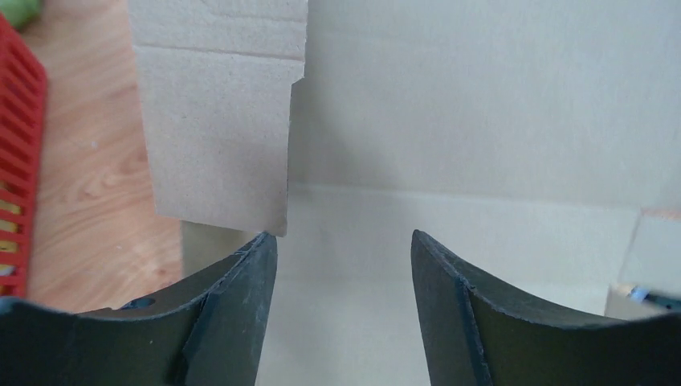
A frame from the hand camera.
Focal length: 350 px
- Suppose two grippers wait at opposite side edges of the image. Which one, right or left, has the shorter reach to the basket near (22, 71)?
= left
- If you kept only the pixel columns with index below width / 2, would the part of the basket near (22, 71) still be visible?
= yes
